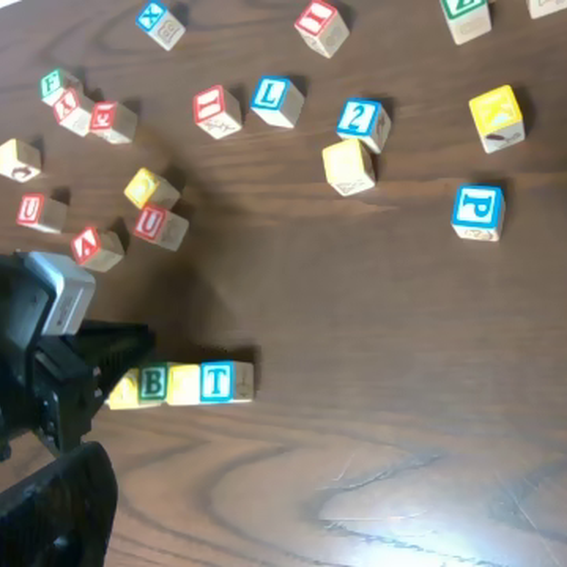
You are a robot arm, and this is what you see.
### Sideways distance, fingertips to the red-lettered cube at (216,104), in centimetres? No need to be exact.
13 cm to the left

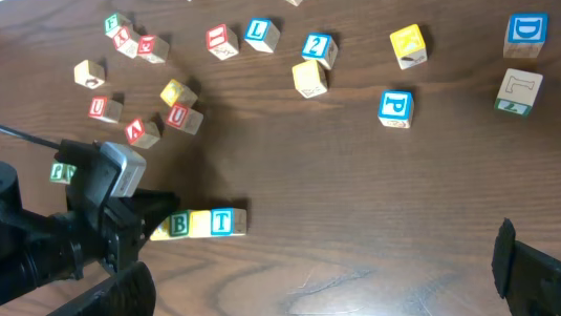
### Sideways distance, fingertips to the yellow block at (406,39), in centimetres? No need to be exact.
9 cm to the right

